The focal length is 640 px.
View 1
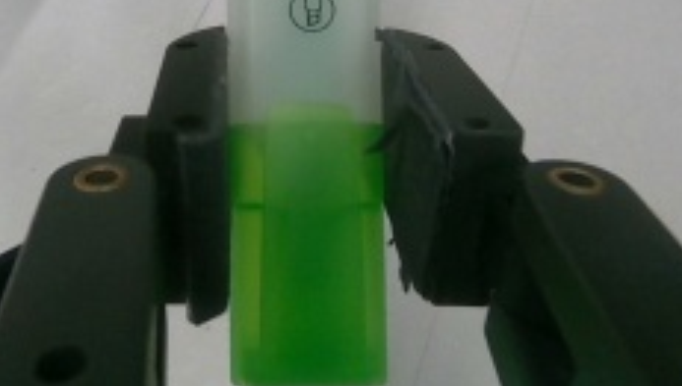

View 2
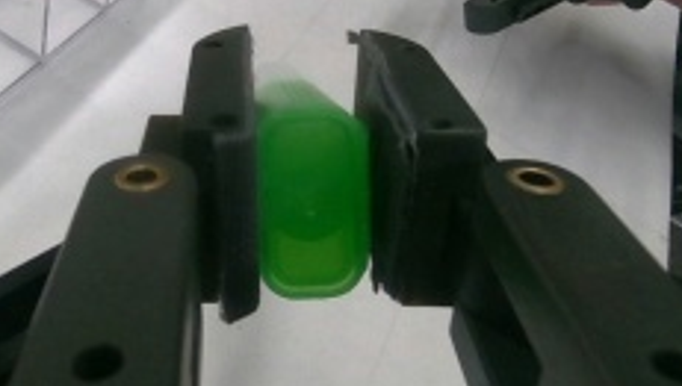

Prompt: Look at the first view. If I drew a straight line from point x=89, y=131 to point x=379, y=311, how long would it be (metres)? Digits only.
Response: 0.116

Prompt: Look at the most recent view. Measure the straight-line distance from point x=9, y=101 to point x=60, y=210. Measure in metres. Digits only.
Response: 0.050

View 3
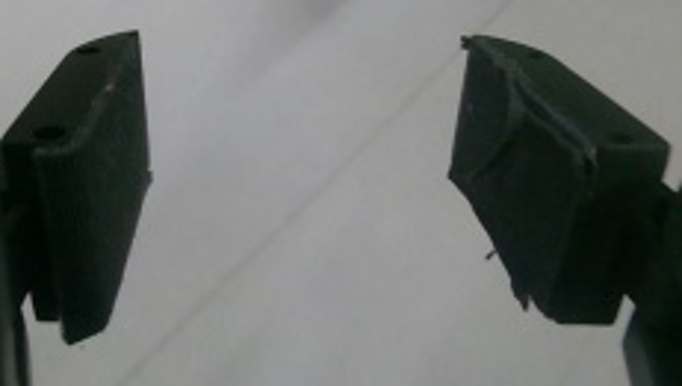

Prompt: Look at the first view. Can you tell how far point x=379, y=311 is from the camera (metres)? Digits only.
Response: 0.092

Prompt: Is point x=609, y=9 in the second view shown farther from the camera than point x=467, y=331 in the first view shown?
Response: yes

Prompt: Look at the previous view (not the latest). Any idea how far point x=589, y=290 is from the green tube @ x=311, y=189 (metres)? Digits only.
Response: 0.044

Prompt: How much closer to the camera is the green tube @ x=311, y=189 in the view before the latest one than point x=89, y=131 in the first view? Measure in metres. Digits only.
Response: 0.074

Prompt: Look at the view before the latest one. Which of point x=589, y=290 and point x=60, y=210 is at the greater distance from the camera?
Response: point x=60, y=210

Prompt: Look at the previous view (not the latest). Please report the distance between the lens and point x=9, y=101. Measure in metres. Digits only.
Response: 0.222

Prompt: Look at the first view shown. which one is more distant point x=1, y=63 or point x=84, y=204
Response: point x=1, y=63

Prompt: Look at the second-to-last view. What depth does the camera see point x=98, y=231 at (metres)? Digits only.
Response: 0.068

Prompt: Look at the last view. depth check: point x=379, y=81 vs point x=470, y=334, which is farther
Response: point x=379, y=81

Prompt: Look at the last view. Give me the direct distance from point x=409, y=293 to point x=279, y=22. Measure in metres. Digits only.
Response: 0.116

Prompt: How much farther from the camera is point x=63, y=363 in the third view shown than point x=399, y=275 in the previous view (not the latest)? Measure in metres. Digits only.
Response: 0.077

